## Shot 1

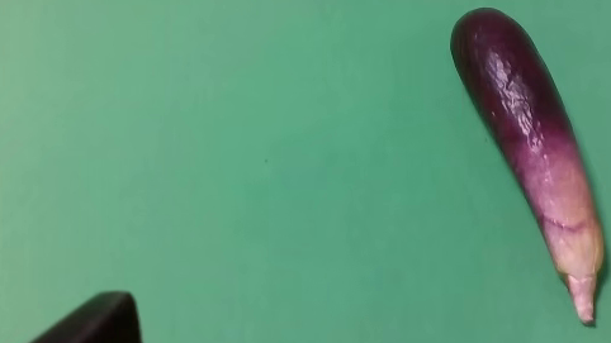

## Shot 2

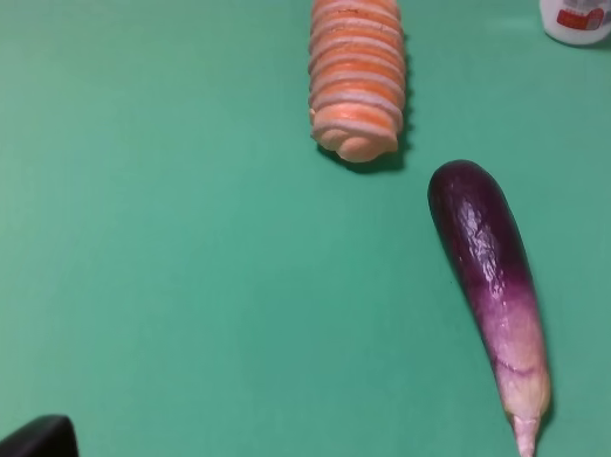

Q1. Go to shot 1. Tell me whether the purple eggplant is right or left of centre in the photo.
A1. right

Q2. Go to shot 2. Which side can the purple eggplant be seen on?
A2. right

